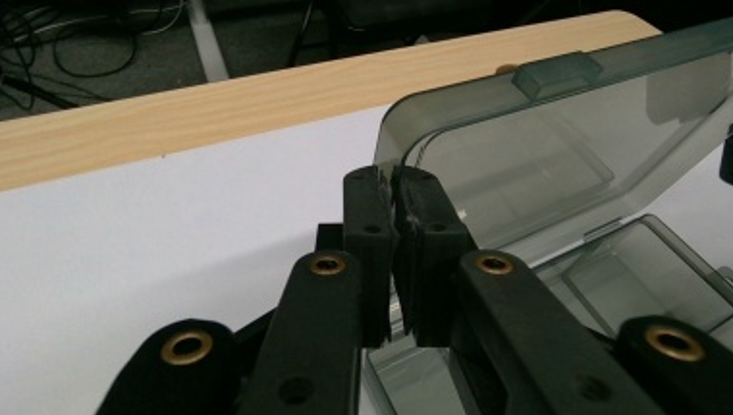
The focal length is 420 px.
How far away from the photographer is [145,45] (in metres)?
1.408

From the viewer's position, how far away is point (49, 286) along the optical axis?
0.750ft

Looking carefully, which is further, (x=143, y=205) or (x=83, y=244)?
(x=143, y=205)

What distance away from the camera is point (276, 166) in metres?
0.300

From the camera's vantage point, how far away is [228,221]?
0.879ft

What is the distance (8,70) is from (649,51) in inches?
66.97

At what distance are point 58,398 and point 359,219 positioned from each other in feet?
0.665

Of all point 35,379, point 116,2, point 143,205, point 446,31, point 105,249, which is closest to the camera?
point 35,379

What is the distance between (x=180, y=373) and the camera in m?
0.055

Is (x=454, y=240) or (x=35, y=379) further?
(x=35, y=379)

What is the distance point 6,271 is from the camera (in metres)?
0.231

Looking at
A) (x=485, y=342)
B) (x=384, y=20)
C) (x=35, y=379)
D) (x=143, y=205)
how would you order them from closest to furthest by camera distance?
(x=485, y=342) < (x=35, y=379) < (x=143, y=205) < (x=384, y=20)

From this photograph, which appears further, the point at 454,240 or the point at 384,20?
the point at 384,20

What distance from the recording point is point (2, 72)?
1257mm

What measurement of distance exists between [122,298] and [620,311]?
0.292 m

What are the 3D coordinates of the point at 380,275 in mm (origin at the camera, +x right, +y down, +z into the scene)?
(3, 13, 83)

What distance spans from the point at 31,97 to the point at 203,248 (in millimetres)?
1359

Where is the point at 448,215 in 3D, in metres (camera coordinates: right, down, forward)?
(0.017, 0.002, 0.086)

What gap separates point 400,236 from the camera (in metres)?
0.091

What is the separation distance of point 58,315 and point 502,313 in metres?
0.247

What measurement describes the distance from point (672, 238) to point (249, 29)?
156.7 cm

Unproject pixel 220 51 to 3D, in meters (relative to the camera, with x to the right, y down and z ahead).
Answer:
(-0.505, -0.543, 1.427)

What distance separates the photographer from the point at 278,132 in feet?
1.058
